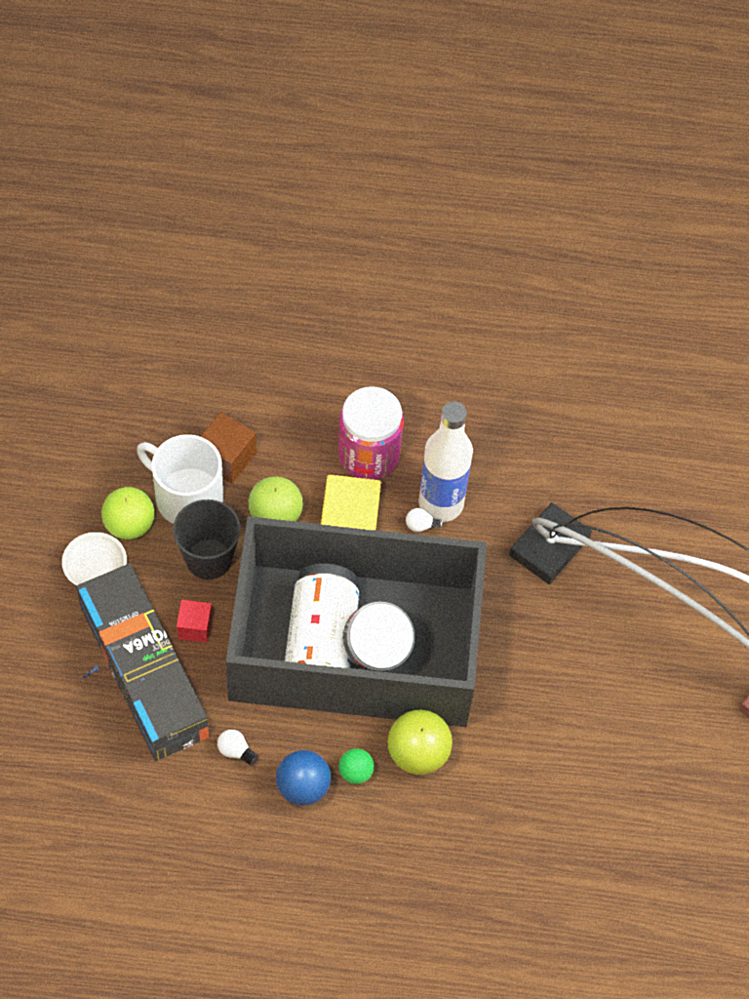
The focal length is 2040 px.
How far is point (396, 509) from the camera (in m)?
2.691
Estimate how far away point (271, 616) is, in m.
2.606
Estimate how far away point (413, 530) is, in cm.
266.0
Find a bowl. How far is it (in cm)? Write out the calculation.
Pixel: (92, 556)
Edges: (63, 566), (119, 543)
Size in the image = sqrt((119 - 63)^2 + (566 - 543)^2) = 61 px
True size ≈ 7.7 cm
Distance = focal length * true size / size in the image = 2040 * 7.7 / 61 = 257.5 cm
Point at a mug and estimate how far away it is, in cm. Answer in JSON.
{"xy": [183, 472], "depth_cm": 270.0}
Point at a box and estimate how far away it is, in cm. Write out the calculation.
Pixel: (142, 661)
Edges: (101, 575), (184, 747)
Size in the image = sqrt((184 - 101)^2 + (747 - 575)^2) = 191 px
True size ≈ 24.1 cm
Distance = focal length * true size / size in the image = 2040 * 24.1 / 191 = 257.4 cm
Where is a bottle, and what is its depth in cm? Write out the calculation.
Pixel: (447, 465)
Edges: (424, 457), (470, 465)
Size in the image = sqrt((470 - 424)^2 + (465 - 457)^2) = 47 px
True size ≈ 5.8 cm
Distance = focal length * true size / size in the image = 2040 * 5.8 / 47 = 251.7 cm
